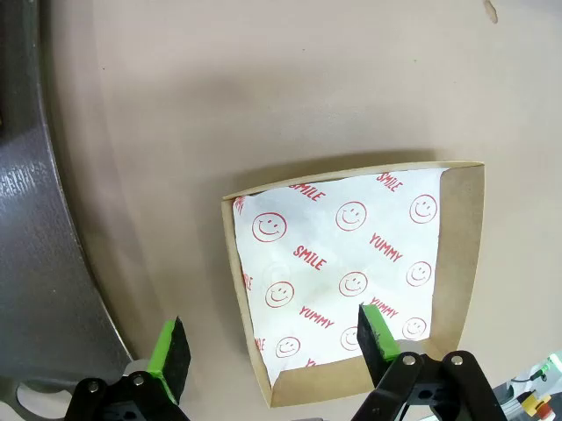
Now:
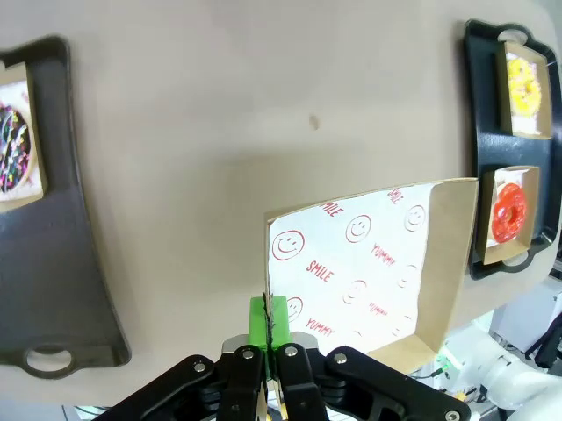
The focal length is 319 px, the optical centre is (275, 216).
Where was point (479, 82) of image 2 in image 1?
out of view
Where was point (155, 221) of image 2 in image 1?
[213, 171]
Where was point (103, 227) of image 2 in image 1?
[104, 188]
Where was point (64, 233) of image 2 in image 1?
[34, 204]
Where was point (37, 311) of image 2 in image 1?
[16, 334]
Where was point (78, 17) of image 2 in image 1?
out of view
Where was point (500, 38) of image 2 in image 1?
out of view
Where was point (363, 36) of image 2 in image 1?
out of view
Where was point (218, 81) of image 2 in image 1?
out of view
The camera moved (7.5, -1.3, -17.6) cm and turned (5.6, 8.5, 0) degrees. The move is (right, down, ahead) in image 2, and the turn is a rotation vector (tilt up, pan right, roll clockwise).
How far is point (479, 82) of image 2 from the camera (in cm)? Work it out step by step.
Match in image 1: out of view, so can't triangulate
Estimated depth: about 36.1 cm
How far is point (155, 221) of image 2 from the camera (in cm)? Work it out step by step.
Match in image 1: (213, 171)
Lens distortion: small
Corrected for the turn = (213, 171) rotated by (-5.6, -8.5, 0) degrees = (163, 201)
Shift in y = 201 - 221 = -20 px
Pixels from centre = 201 - 216 = -15 px
Depth = (focal length * move down - pixels from centre * move ahead) / shift = (319 * (-1.3) - (-15) * (-17.6)) / (-20) = (-414.7 - 264) / (-20) = -678.7 / (-20) = 33.9 cm
